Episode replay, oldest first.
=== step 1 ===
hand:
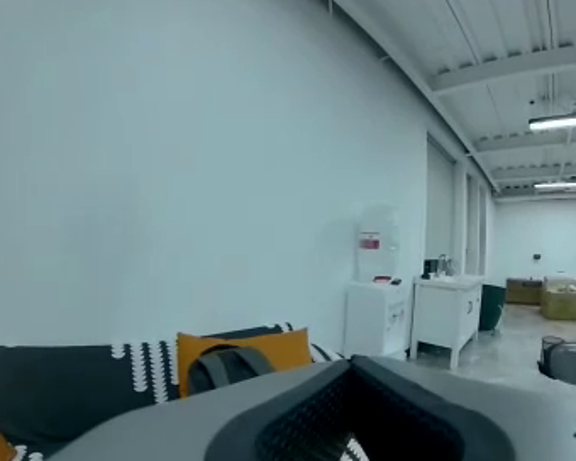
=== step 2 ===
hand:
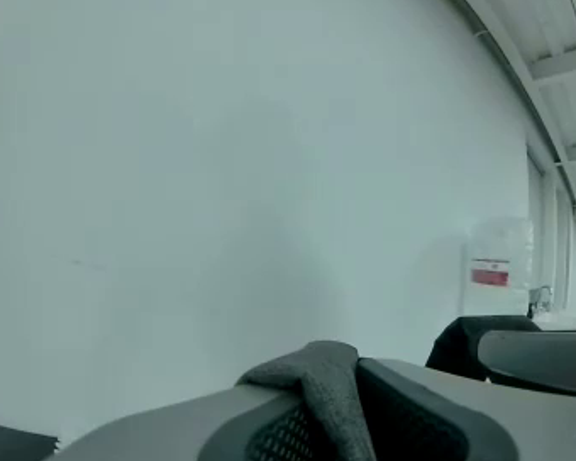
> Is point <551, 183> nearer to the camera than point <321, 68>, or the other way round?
point <321, 68>
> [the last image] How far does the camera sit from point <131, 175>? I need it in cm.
48.5cm
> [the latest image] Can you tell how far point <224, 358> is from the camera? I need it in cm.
54.2cm
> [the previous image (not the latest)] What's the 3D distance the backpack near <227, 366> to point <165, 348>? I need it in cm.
30.7cm
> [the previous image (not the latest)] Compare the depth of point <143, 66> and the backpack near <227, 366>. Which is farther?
point <143, 66>
